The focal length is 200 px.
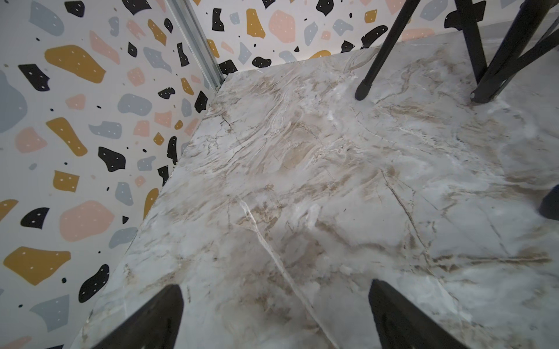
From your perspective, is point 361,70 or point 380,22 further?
point 380,22

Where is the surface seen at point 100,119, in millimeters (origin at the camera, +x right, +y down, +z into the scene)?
(-262, -83, 290)

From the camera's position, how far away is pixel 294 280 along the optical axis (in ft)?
0.613

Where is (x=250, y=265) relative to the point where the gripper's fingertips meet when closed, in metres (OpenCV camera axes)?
(-0.028, 0.036, 0.111)

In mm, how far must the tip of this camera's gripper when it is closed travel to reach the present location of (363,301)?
110

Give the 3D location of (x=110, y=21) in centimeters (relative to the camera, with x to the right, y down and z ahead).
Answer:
(-25.8, -22.8, 30.2)

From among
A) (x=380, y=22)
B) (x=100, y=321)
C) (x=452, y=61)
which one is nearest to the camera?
(x=100, y=321)

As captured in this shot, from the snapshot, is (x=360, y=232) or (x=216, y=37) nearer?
(x=360, y=232)

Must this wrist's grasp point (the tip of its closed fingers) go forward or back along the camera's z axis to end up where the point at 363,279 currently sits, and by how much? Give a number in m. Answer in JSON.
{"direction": "forward", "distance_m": 0.078}

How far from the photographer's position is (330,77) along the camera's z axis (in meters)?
0.363

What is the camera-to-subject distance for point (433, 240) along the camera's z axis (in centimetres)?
17.6

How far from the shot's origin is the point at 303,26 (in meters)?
0.411

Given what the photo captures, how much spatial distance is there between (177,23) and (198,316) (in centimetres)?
51.4

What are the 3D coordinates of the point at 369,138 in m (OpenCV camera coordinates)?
(0.122, -0.049, 0.258)

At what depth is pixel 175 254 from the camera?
238mm

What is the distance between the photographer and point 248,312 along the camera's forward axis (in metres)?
0.182

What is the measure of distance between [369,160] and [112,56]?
40.8cm

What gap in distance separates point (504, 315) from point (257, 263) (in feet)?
0.643

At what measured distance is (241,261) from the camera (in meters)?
0.211

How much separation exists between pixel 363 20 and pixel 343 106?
209 mm

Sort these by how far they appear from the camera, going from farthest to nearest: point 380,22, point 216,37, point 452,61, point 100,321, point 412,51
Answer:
1. point 216,37
2. point 380,22
3. point 412,51
4. point 452,61
5. point 100,321

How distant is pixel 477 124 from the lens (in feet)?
0.750

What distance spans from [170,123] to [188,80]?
116 millimetres

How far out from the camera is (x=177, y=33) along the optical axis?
423 millimetres

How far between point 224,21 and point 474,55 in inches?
17.55

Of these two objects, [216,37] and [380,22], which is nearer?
[380,22]

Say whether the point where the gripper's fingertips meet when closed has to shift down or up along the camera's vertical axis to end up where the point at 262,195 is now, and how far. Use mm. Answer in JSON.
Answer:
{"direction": "up", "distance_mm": 30}
